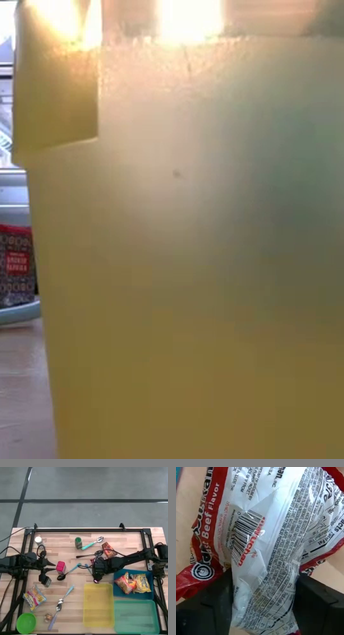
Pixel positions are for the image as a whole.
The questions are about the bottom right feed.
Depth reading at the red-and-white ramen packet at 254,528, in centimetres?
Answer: approximately 7.6 centimeters
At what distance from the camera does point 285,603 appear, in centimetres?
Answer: approximately 8.6 centimeters
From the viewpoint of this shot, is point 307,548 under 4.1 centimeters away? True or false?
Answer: false
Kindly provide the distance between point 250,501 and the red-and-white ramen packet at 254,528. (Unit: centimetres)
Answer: approximately 1.3 centimeters
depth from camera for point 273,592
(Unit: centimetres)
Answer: approximately 8.3 centimeters
